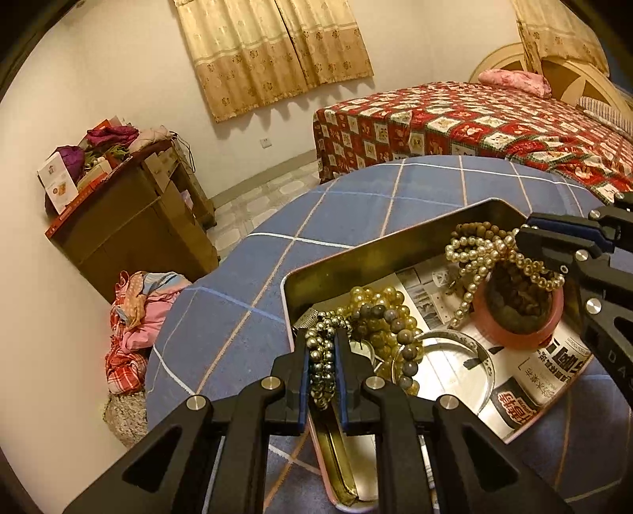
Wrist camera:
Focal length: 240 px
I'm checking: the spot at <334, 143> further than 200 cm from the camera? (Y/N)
N
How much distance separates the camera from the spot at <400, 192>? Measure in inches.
10.9 in from the camera.
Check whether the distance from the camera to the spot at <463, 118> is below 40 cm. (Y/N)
N
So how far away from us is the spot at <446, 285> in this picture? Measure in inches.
It's about 6.9 in away.
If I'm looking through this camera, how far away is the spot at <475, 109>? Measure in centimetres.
The spot at <475, 109> sits about 50.5 cm away.
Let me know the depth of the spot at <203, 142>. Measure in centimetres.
164.5 cm, roughly.
